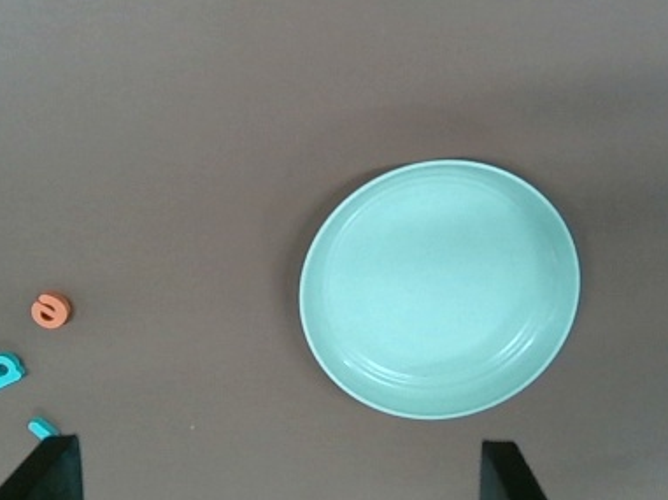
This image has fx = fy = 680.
What distance is the blue plate at <442, 274> from the camera at in inches?
Answer:
Roughly 19 inches.
How far to the left or right of where the gripper is pointing is the blue plate at <442, 274> in inches?
Answer:
4 inches to the right.
